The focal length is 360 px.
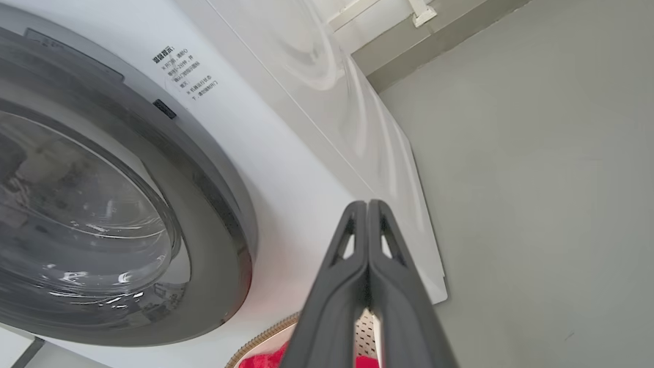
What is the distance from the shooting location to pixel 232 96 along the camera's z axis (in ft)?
1.056

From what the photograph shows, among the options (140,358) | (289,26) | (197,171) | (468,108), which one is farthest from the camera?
(468,108)

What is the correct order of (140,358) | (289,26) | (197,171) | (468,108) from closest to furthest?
1. (197,171)
2. (289,26)
3. (140,358)
4. (468,108)

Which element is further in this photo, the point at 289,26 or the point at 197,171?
the point at 289,26

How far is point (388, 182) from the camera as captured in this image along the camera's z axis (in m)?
0.533

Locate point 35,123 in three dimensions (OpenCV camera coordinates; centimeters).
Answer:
(-26.8, -5.6, 33.5)

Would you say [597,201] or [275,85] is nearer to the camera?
[275,85]

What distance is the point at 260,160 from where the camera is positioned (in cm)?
36.8

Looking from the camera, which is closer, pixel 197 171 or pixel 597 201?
pixel 197 171

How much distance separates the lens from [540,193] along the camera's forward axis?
56.0cm

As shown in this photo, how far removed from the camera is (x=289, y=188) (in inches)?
15.41

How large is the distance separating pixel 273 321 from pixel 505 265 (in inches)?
14.18

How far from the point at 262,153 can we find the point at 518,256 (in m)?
0.409

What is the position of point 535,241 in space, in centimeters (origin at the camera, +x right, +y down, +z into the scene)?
(31.1, 8.7, 51.8)

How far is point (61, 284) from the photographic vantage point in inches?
20.46

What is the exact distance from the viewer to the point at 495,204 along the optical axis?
1.984 feet

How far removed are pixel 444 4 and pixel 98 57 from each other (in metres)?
1.037

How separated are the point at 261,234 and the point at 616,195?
49.6 cm

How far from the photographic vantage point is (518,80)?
75.5cm

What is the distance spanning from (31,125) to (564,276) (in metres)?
0.644

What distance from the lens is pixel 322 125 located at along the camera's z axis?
41.5 centimetres

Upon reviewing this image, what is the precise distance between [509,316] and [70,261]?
619 mm

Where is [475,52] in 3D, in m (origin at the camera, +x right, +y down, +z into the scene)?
(0.407, -0.361, 0.925)
